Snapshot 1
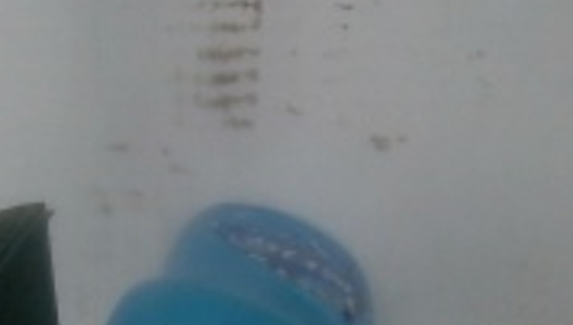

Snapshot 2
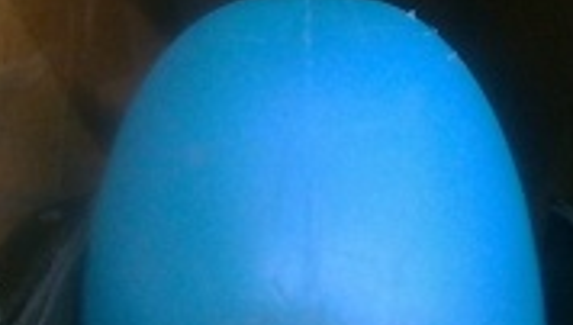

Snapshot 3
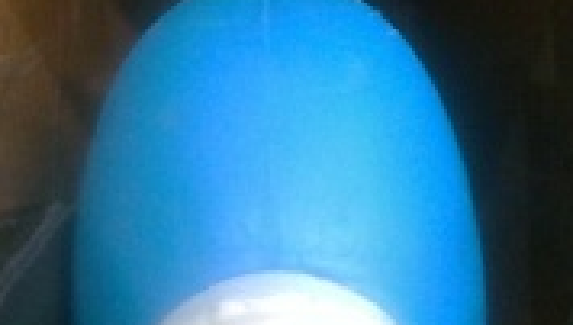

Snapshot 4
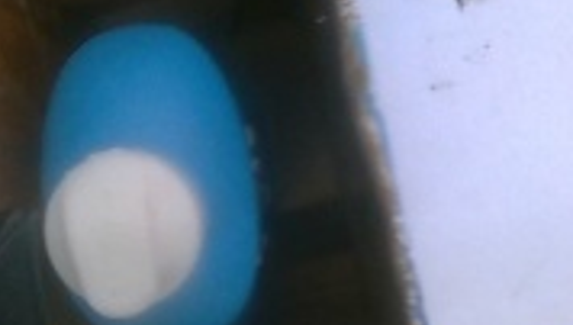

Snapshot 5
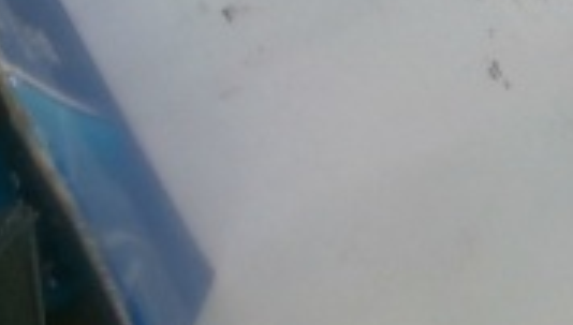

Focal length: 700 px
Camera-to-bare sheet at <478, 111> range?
Approximately 38.0 centimetres.

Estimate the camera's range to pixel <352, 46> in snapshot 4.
Depth: 16.7 centimetres.

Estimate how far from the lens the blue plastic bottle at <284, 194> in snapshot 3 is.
7.2 centimetres.

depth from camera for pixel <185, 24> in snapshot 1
Depth: 33.5 centimetres.

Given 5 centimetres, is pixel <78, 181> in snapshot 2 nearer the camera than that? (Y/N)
N

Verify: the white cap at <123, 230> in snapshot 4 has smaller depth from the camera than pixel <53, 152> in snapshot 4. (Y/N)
Y

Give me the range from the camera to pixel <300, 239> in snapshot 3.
7.0 centimetres or so.

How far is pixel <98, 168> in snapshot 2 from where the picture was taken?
Roughly 12.1 centimetres.

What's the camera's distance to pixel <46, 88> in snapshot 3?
About 12.3 centimetres.

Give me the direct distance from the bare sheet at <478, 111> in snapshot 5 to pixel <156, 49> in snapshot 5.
About 17.4 centimetres, straight-line.

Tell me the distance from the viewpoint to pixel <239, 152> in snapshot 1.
That's 33.9 centimetres.

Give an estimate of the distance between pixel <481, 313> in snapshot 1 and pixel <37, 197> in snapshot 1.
My estimate is 22.7 centimetres.

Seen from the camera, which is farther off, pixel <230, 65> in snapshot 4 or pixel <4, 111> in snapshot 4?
Probably pixel <230, 65> in snapshot 4.

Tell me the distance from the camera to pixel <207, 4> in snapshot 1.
Close to 33.3 centimetres.

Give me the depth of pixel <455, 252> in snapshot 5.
Around 38.2 centimetres.

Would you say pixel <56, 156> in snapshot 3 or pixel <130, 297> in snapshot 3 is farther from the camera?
Looks like pixel <56, 156> in snapshot 3.

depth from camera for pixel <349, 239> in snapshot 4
Depth: 33.1 centimetres.

